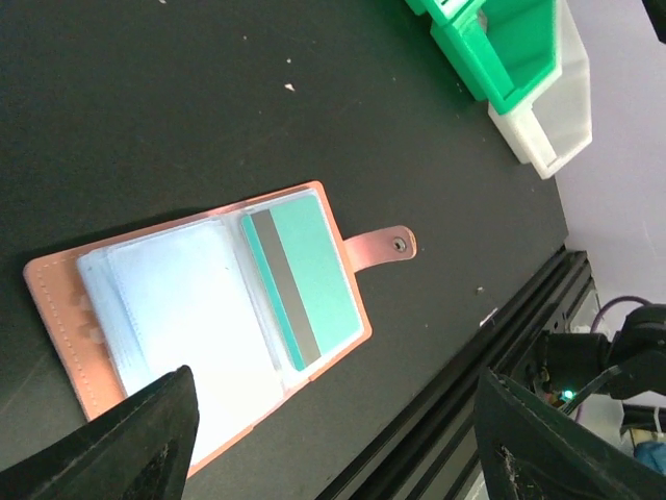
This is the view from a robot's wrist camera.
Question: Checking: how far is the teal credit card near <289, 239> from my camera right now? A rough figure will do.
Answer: 22 cm

